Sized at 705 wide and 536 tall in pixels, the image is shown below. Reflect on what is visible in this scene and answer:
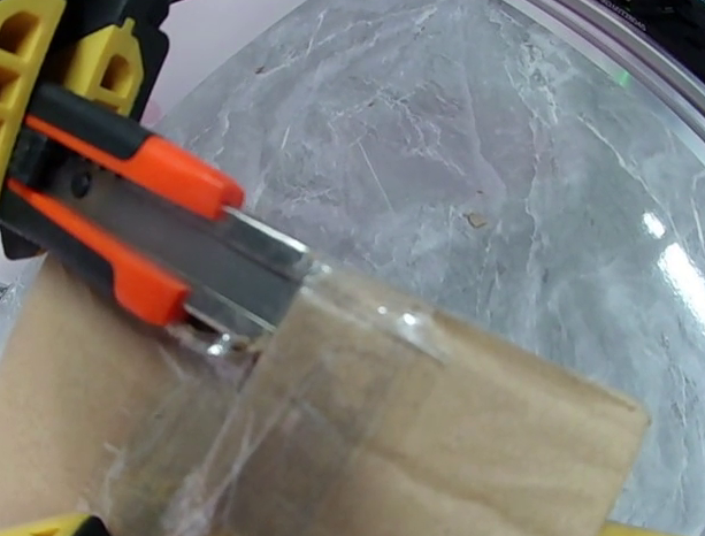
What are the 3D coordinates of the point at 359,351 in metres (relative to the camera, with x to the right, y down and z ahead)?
(0.001, 0.013, 0.073)

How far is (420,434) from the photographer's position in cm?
6.6

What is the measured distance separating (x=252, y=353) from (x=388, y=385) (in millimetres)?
24

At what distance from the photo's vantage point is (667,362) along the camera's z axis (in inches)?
7.28

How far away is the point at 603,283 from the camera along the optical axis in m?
0.213

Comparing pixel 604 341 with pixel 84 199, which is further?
pixel 604 341

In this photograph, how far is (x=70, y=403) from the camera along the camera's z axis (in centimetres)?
8.7

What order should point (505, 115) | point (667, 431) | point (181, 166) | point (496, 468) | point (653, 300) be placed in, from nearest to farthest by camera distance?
1. point (496, 468)
2. point (181, 166)
3. point (667, 431)
4. point (653, 300)
5. point (505, 115)

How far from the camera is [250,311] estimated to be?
0.262 feet

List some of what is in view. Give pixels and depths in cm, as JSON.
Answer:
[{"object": "box", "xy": [444, 466], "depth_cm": 6.3}, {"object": "knife", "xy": [139, 224], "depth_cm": 8.5}]

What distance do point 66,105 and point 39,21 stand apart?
0.022 meters

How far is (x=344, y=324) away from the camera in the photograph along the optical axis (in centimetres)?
7.5

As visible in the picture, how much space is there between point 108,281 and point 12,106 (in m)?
0.047

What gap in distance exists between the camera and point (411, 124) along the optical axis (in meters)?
0.300

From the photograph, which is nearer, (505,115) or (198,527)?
(198,527)

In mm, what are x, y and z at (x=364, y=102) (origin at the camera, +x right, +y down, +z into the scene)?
(9, -115, 325)

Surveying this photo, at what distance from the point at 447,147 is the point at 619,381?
0.164 m

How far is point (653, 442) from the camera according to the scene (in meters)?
0.175
